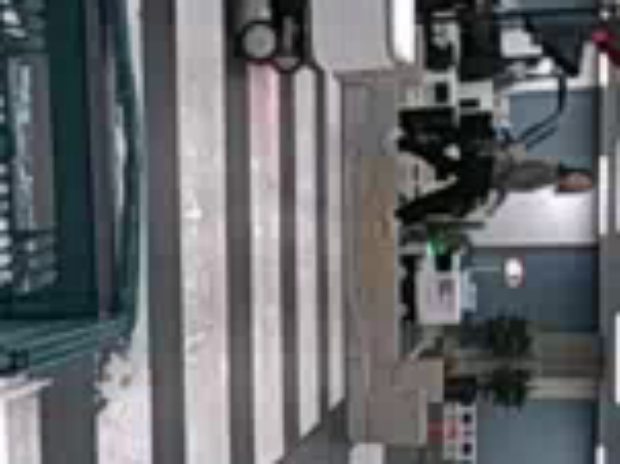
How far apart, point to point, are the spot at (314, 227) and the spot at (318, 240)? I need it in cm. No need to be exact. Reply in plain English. Measured point to point, the spot at (314, 227) and the spot at (318, 240) are 12 centimetres apart.
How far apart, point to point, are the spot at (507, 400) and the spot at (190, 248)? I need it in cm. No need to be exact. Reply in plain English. Measured point to point, the spot at (507, 400) and the spot at (190, 248) are 1200 centimetres apart.
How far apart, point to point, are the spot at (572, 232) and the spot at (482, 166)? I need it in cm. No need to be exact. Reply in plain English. Measured point to point, the spot at (572, 232) and the spot at (482, 166) are 540 centimetres apart.
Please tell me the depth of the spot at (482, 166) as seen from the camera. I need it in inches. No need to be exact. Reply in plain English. In camera coordinates, the spot at (482, 166) has a depth of 371 inches.
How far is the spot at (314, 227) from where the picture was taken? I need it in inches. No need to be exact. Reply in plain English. The distance between the lens and the spot at (314, 227) is 216 inches.
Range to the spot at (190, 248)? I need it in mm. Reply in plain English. The camera is separated from the spot at (190, 248) by 3274 millimetres.
